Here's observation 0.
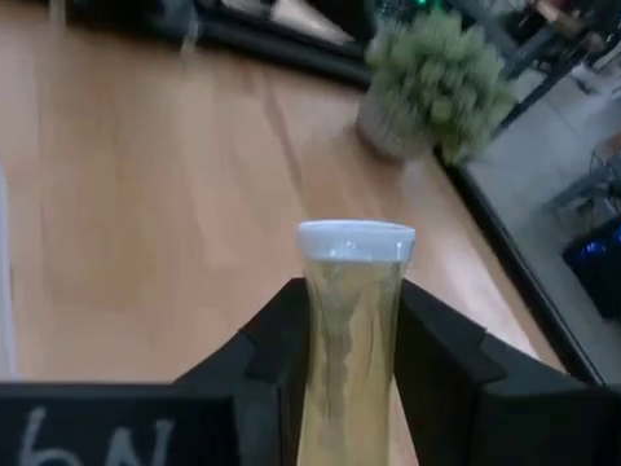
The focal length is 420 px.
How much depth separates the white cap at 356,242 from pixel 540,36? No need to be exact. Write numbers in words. Two hundred sixty centimetres
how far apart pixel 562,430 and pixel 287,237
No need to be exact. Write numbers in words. Twenty-nine centimetres
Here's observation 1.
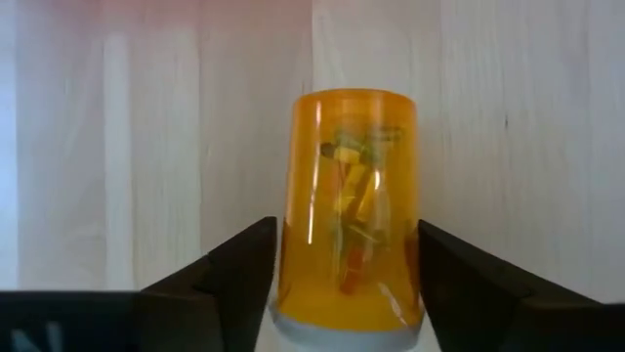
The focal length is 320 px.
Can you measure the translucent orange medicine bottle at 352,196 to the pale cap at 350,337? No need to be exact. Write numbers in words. Four centimetres
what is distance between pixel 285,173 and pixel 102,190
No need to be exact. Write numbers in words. Nine centimetres
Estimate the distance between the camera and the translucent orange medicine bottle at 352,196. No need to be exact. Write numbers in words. Nine centimetres
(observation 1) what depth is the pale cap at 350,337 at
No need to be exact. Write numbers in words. Nine centimetres
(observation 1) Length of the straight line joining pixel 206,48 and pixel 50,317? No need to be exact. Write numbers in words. Thirteen centimetres
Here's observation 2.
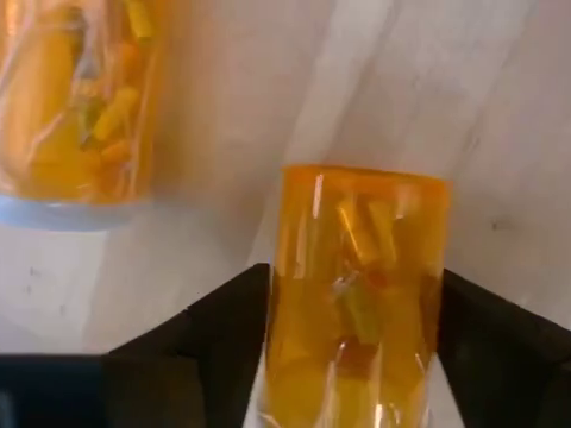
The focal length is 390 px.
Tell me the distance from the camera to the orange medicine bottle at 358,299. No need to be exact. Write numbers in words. Eight centimetres
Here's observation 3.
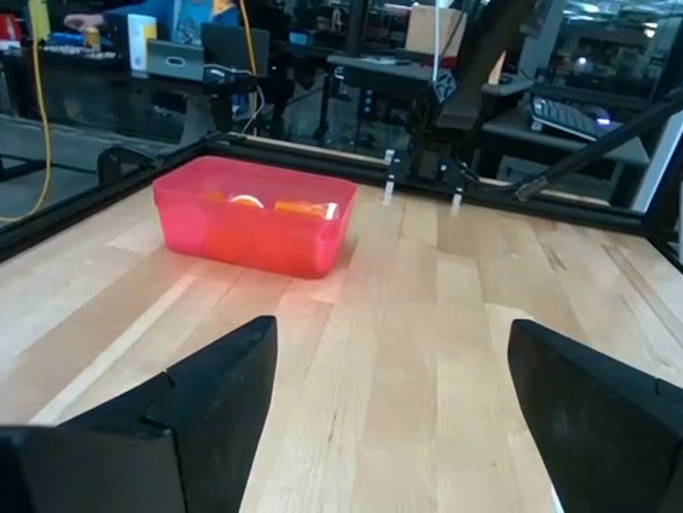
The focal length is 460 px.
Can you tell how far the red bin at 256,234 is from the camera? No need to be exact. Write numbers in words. Forty-two centimetres
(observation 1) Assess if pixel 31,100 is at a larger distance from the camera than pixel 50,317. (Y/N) Y
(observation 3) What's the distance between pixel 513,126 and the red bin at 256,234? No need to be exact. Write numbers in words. Eighty-five centimetres
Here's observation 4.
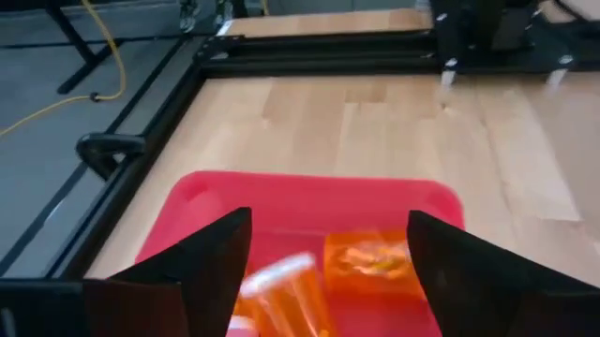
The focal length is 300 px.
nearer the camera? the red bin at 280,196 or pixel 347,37 The red bin at 280,196
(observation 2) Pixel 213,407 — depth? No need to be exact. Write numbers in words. Seven centimetres
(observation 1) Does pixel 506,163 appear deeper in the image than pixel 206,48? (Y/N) N
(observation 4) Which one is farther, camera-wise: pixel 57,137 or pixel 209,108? Pixel 57,137
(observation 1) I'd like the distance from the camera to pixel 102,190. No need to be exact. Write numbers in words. Fifteen centimetres
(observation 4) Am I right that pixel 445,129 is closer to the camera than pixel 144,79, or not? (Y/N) Y
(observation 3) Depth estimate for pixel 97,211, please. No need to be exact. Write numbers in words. Fifty-two centimetres
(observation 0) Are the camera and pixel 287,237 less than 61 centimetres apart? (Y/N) Y
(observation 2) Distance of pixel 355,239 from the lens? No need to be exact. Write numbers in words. Eight centimetres
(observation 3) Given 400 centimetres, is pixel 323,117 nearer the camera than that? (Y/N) Y
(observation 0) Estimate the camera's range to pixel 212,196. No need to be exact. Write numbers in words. Thirty-one centimetres
